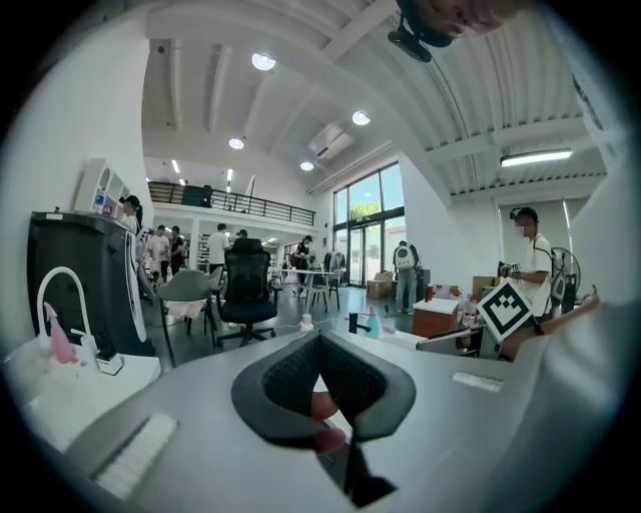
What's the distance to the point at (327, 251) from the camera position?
The point at (327, 251) sits about 6533 mm away.
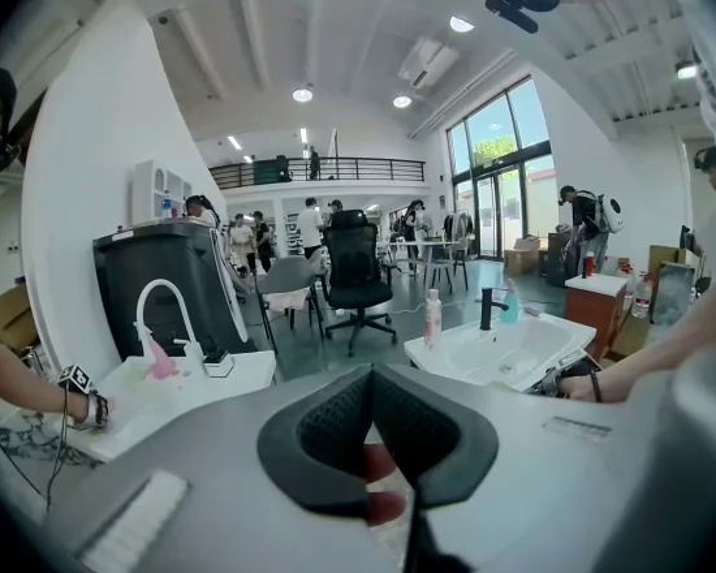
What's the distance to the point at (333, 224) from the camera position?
The point at (333, 224) sits about 1746 mm away.
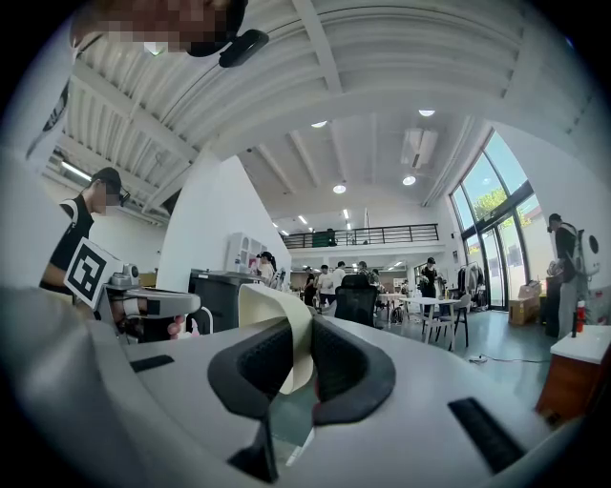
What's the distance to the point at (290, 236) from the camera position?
The point at (290, 236) sits about 6847 mm away.
